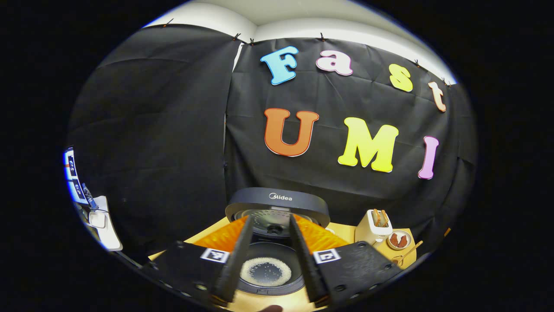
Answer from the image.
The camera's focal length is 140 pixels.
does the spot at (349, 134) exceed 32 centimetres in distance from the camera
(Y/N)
Y
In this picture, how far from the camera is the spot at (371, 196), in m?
Approx. 0.630 metres
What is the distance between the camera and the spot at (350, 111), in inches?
Approx. 24.6 inches
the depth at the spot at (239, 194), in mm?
Approx. 233 millimetres
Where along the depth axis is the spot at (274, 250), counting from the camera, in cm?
Approx. 33.9 centimetres
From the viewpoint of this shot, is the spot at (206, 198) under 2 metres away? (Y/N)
Y
